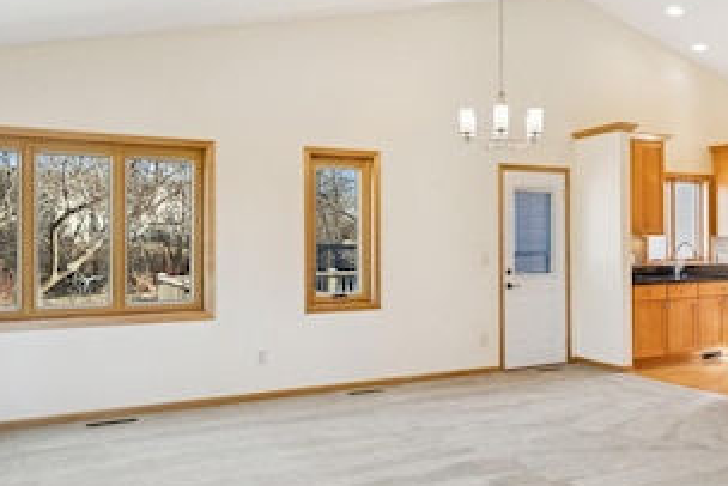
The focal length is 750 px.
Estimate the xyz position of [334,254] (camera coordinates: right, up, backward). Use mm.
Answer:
(-232, -103, -6459)

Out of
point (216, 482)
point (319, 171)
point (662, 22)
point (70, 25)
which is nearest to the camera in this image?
point (216, 482)

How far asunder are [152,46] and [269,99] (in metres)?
0.93

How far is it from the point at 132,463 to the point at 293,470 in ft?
3.11

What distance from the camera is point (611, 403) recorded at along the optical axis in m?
5.60

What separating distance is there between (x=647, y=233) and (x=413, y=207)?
257cm

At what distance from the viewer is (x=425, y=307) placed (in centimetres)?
668

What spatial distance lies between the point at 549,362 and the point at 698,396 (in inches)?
68.2

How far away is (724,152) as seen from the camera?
824cm

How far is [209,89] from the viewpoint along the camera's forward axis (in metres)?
5.81

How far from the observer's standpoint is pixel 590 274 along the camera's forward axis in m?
7.28

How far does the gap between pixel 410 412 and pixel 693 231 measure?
15.8ft

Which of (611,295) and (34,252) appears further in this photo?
(611,295)

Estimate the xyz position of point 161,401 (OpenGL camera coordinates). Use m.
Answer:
(-1.46, -1.16, -5.66)

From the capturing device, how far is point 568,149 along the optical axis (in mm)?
7462

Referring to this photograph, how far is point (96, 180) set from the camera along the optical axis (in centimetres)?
566

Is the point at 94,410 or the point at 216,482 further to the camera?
the point at 94,410

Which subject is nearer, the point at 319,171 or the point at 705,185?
the point at 319,171

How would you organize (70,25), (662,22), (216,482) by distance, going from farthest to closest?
(662,22), (70,25), (216,482)

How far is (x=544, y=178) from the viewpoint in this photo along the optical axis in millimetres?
7368

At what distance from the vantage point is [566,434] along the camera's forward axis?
472 centimetres

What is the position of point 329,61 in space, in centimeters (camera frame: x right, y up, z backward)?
(-26, 150, -626)

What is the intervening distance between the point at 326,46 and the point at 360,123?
0.68 m
